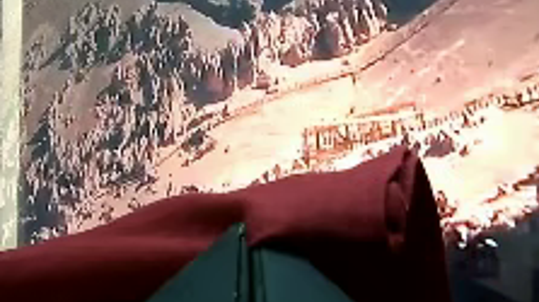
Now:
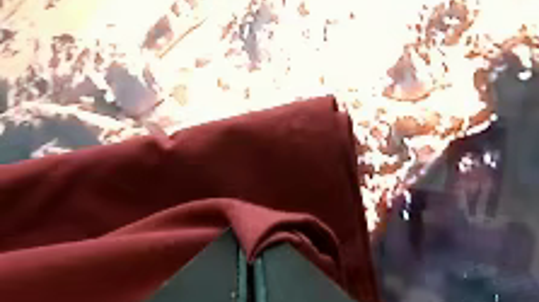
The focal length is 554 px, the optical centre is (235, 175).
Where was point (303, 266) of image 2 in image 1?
on the gripper
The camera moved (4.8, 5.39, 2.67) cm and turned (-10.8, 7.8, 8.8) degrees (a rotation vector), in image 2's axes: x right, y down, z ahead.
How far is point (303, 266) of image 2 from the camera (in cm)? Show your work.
Match in image 1: it moves with the camera, so can't triangulate
Depth by eye ≈ 13.2 cm
